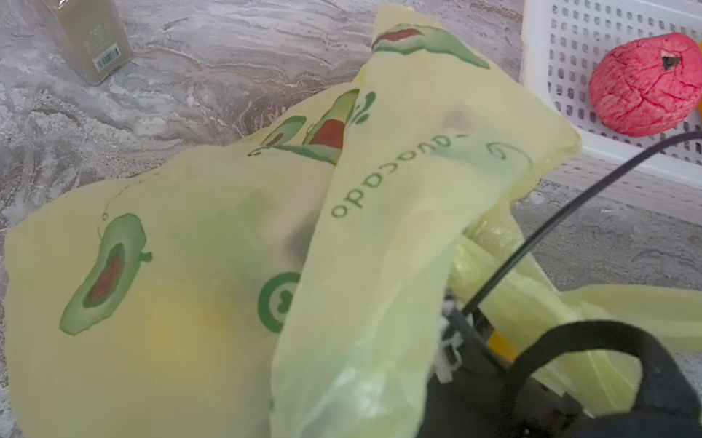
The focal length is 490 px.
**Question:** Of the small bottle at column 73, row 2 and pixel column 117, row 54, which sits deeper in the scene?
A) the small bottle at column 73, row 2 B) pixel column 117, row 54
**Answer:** B

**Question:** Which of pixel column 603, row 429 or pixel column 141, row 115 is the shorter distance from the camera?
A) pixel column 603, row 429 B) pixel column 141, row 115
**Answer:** A

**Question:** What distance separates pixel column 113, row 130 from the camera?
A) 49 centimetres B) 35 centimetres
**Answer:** B

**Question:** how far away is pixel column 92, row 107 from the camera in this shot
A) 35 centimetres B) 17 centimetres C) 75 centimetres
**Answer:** A

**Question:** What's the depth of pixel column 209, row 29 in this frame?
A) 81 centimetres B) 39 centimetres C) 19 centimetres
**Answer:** B

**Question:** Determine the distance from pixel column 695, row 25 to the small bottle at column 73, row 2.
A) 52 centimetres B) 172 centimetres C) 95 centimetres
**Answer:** A

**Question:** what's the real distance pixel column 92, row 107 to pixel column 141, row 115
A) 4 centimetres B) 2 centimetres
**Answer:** A

